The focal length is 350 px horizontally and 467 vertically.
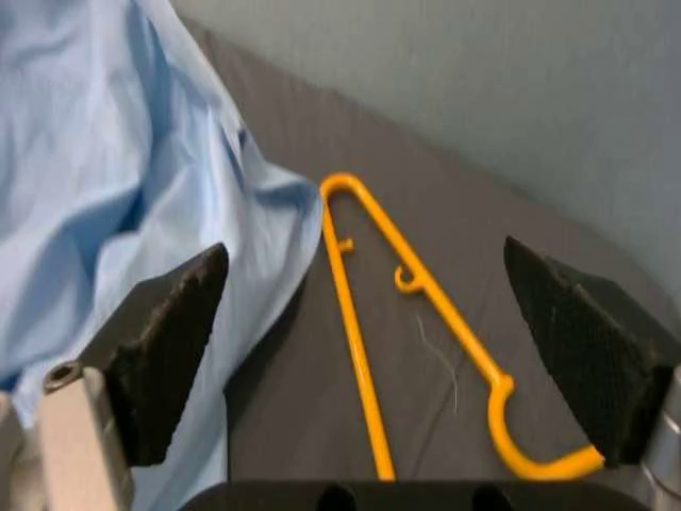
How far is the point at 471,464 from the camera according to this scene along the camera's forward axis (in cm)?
25.2

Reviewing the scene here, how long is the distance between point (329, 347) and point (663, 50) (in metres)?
0.334

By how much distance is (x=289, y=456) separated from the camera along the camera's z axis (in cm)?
24.0

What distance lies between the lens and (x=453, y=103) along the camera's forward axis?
414 millimetres

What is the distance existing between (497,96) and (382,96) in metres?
0.149

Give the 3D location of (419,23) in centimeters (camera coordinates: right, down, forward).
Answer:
(9.6, -20.3, 39.8)

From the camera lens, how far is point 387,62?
1.456 ft

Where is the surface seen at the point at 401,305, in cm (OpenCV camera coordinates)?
(5.7, 3.1, 30.7)

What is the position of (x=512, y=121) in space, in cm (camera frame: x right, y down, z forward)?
(19.5, -11.3, 38.2)

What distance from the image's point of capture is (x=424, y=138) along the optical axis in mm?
456

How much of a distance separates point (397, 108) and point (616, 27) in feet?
0.760

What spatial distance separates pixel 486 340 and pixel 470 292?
0.128 feet

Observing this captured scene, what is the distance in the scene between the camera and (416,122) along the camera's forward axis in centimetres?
45.4

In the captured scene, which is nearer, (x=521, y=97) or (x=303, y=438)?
(x=303, y=438)

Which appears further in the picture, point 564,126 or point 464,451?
point 564,126

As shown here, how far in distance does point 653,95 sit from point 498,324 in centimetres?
20.2

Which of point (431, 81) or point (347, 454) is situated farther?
point (431, 81)

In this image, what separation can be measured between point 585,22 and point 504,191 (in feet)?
0.474

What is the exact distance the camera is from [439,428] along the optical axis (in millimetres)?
261

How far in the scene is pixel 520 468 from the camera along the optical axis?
0.797 ft

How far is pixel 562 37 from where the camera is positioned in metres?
0.323
